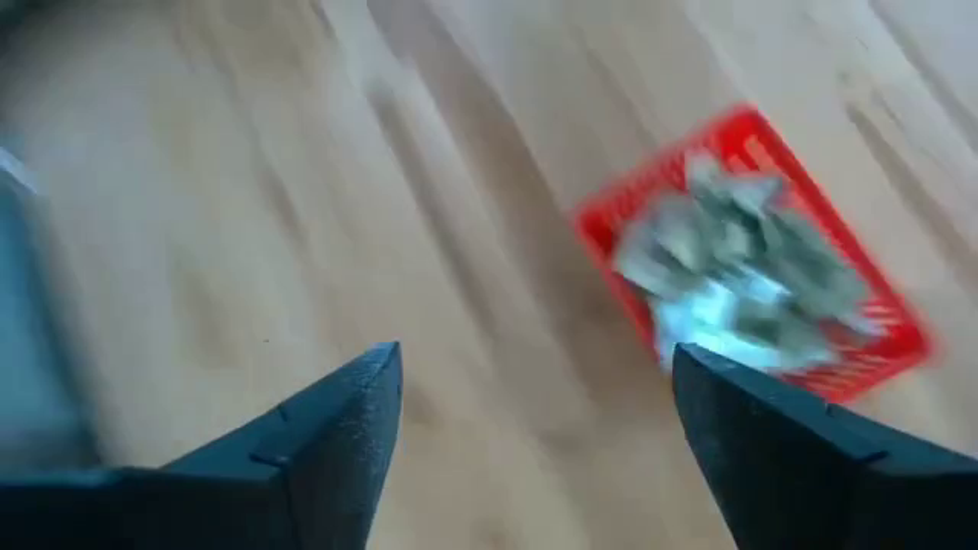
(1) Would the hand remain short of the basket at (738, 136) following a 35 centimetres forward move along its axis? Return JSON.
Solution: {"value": false}
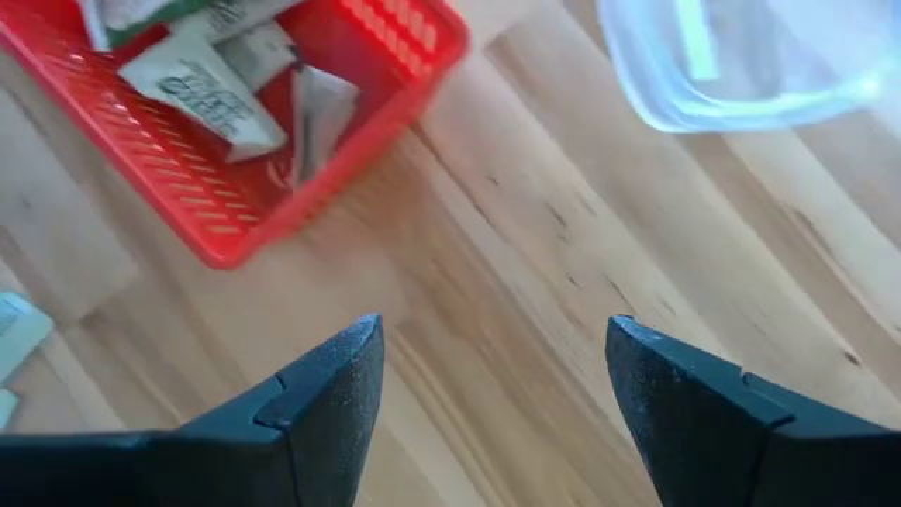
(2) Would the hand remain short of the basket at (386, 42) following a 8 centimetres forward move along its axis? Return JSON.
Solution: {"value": true}
